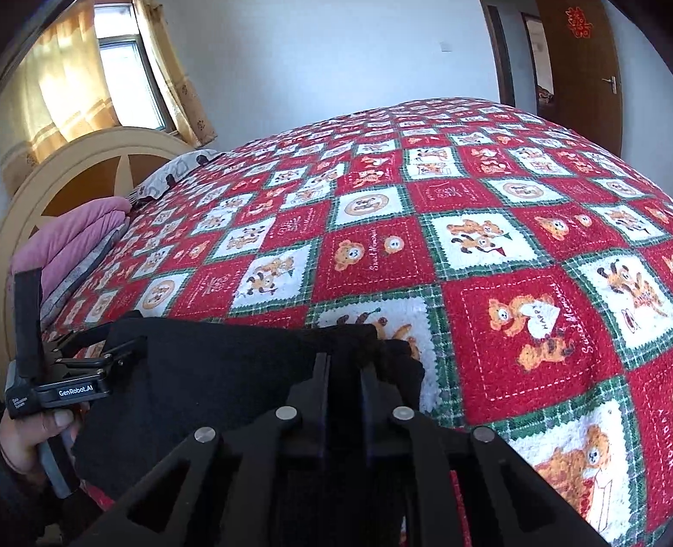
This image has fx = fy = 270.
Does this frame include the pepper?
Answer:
no
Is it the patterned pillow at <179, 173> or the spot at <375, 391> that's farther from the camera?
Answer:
the patterned pillow at <179, 173>
